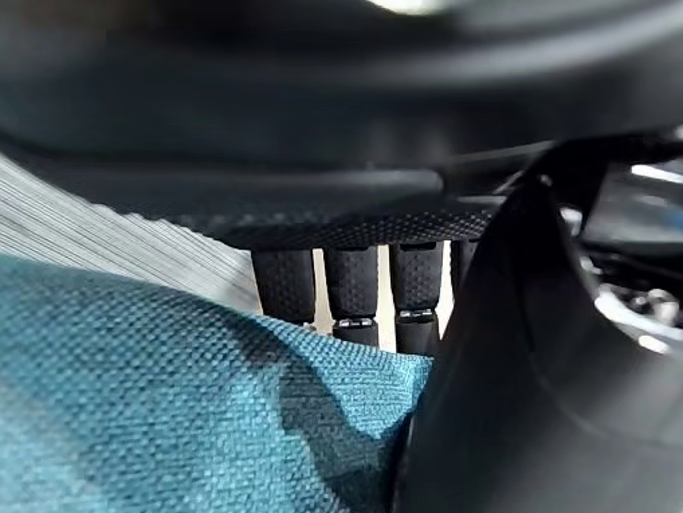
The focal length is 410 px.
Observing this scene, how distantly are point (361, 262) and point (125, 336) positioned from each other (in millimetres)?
63

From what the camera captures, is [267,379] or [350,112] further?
[267,379]

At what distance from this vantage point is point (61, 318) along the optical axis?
80 millimetres

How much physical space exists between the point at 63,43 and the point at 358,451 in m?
0.074

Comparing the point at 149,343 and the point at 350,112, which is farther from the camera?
the point at 149,343

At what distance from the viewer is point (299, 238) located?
89mm

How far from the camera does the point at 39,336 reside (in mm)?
77

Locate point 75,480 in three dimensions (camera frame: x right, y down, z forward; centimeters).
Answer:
(-4.1, 3.4, 6.5)

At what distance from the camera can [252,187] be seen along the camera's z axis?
2.55 inches

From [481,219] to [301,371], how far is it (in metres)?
0.046

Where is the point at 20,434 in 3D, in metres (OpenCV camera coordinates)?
(-0.049, 0.028, 0.066)

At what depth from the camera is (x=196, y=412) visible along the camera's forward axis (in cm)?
7.5

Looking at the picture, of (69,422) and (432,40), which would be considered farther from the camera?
(69,422)

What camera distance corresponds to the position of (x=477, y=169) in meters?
0.060

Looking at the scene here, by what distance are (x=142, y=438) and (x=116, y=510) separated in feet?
0.036

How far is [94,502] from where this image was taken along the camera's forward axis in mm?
64

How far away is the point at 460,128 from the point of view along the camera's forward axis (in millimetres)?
51
